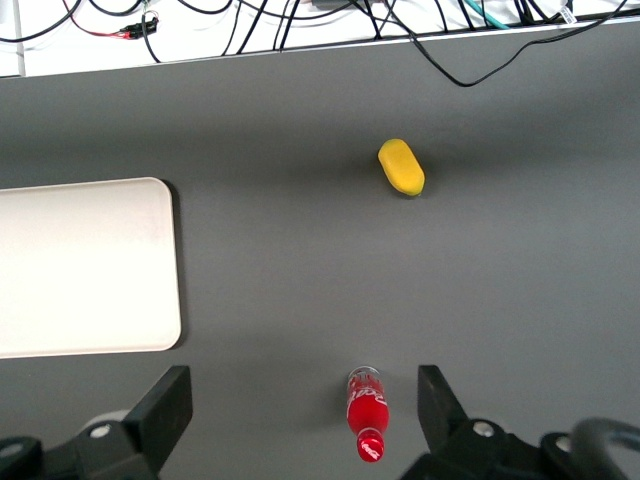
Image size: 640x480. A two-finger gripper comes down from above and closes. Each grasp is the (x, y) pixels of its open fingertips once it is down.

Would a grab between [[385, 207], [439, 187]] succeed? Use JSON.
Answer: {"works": false, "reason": "slips"}

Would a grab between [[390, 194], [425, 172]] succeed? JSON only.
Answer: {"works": true}

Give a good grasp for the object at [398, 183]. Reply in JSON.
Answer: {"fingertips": [[380, 182], [418, 159]]}

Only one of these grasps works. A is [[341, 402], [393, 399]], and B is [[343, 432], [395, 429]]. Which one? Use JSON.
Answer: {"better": "B", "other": "misses"}

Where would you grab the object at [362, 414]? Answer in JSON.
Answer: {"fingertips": [[347, 431], [390, 427]]}

